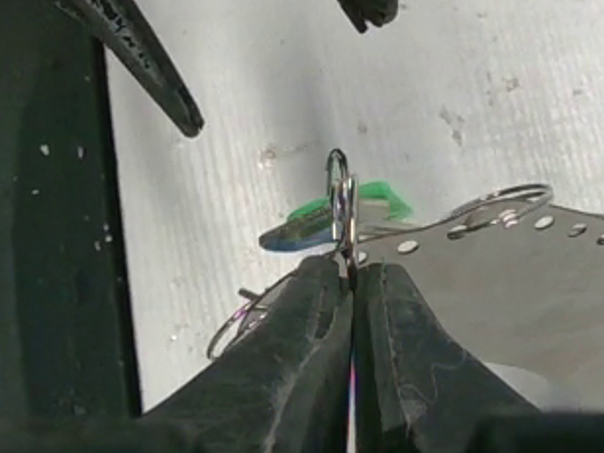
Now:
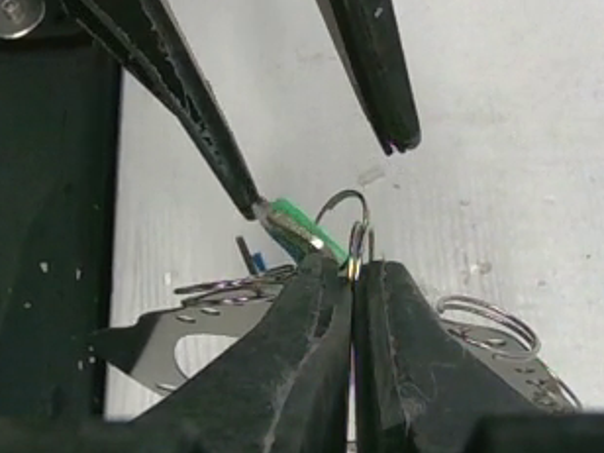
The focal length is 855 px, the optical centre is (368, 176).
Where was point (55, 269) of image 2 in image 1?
[57, 150]
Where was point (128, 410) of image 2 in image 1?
[154, 290]
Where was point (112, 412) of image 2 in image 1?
[138, 290]
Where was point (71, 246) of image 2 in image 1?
[68, 123]
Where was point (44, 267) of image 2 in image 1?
[45, 150]
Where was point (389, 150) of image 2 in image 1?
moved
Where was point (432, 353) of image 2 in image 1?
on the gripper
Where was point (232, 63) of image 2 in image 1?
out of view
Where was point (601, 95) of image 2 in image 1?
out of view
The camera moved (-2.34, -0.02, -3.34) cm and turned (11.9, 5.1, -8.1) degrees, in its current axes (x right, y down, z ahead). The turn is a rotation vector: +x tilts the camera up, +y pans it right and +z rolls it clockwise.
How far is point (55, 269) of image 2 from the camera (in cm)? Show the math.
In image 1: (57, 150)
Lens distortion: small
Corrected for the turn = (57, 150) rotated by (-11.9, -5.1, 8.1) degrees = (-42, 279)
Disparity in x = -42 - 55 = -97 px
Pixels from centre = -42 - 368 = -410 px
Depth = (focal length * move right - pixels from centre * move ahead) / disparity = (855 * (-2.34) - (-410) * (-3.34)) / (-97) = (-2000.7 - 1369.4) / (-97) = -3370.1 / (-97) = 34.7 cm
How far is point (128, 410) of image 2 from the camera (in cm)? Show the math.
In image 1: (154, 290)
Lens distortion: small
Corrected for the turn = (154, 290) rotated by (-11.9, -5.1, 8.1) degrees = (30, 444)
Disparity in x = 30 - 128 = -98 px
Pixels from centre = 30 - 368 = -338 px
Depth = (focal length * move right - pixels from centre * move ahead) / disparity = (855 * (-2.34) - (-338) * (-3.34)) / (-98) = (-2000.7 - 1128.92) / (-98) = -3129.62 / (-98) = 31.9 cm
